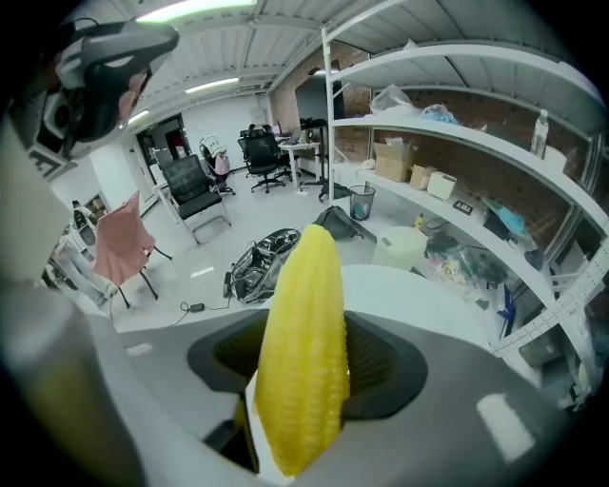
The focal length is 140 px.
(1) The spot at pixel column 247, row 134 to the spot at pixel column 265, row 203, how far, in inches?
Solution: In the real scene, the spot at pixel column 247, row 134 and the spot at pixel column 265, row 203 are separated by 98.9 inches, point to point.
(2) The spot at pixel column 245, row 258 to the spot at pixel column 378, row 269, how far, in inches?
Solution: In the real scene, the spot at pixel column 245, row 258 and the spot at pixel column 378, row 269 are separated by 41.9 inches, point to point.
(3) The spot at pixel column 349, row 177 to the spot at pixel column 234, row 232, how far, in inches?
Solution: In the real scene, the spot at pixel column 349, row 177 and the spot at pixel column 234, row 232 are separated by 69.4 inches, point to point.
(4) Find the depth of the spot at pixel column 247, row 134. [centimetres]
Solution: From the viewpoint of this photo, the spot at pixel column 247, row 134 is 304.3 centimetres away.
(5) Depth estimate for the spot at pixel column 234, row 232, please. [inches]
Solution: In this image, the depth of the spot at pixel column 234, row 232 is roughly 62.6 inches.
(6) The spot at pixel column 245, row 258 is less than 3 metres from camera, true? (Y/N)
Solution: Y
